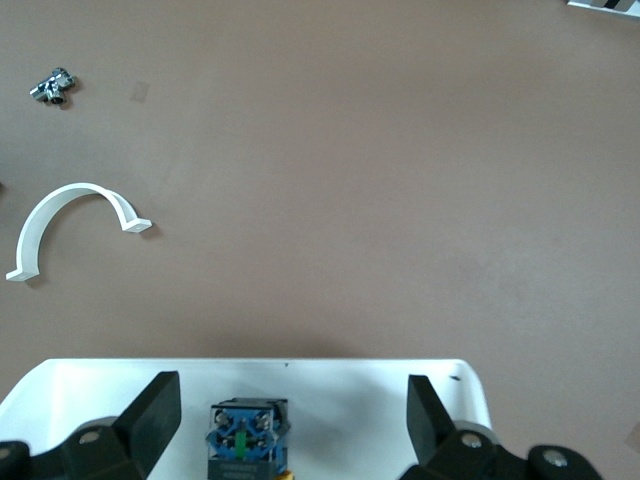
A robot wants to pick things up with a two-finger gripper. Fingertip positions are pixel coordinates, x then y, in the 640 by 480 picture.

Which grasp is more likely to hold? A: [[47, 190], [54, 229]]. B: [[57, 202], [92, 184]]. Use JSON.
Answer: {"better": "A", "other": "too_narrow"}

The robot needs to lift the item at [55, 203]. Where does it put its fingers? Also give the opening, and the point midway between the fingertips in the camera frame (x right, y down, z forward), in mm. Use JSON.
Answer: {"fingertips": [[71, 174], [77, 212]], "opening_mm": 57, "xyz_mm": [-333, -65, 515]}

